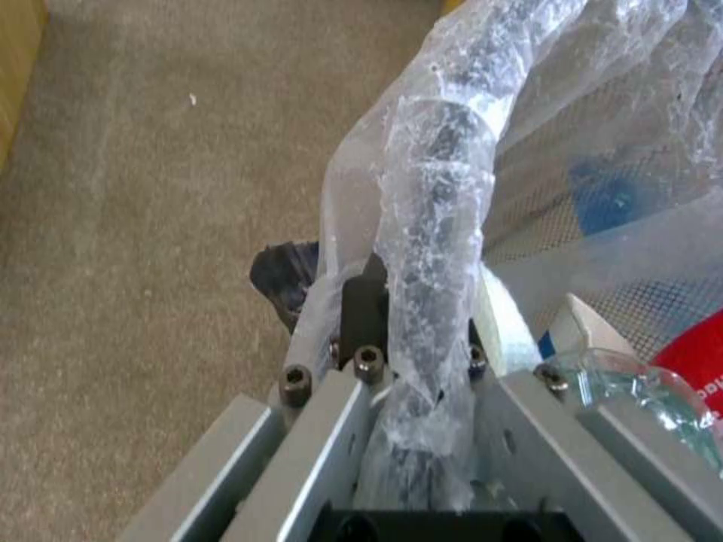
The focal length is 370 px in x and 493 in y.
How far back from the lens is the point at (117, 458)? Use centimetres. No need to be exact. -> ~32 cm.
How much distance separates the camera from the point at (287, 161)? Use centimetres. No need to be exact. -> ~54 cm.
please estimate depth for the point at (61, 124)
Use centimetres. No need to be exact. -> ~45 cm.
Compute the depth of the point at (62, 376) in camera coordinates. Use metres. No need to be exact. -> ~0.34 m.
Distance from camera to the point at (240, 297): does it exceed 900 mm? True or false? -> False.
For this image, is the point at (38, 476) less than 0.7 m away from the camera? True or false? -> True.
